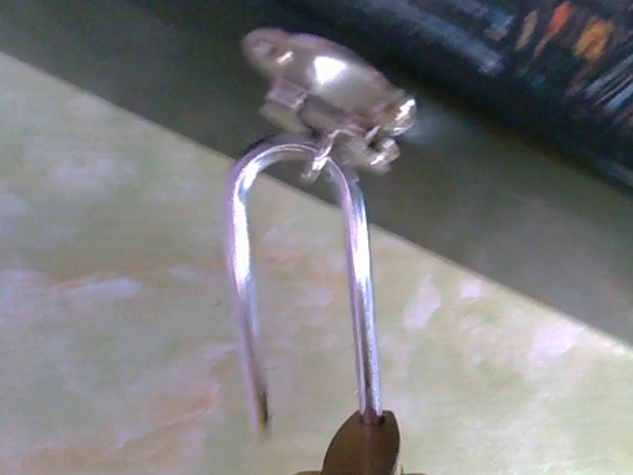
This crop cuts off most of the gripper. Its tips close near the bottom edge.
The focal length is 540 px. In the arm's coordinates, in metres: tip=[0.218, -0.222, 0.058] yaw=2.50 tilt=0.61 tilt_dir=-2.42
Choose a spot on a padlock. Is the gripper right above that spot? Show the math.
Padlock: pixel (359, 471)
Spot straight below the gripper: (362, 467)
Gap right in the image ≈ -0.002 m
Gap up in the image ≈ 0.003 m
Image right, in the arm's axes = (cos(yaw), sin(yaw)) = (cos(2.50), sin(2.50)) = (-0.801, 0.598)
Image up, in the arm's axes = (-sin(yaw), cos(yaw)) = (-0.598, -0.801)
Move = gap right × image right + gap up × image up = -0.002 × (-0.801, 0.598) + 0.003 × (-0.598, -0.801) = (0.000, -0.004) m
New position = tip + move = (0.218, -0.222) + (0.000, -0.004) = (0.218, -0.226) m
Distance to move = √(0.000² + (-0.004)²) = 0.004 m
Lined up (within 0.02 m)? 0.004 < 0.02, so yes
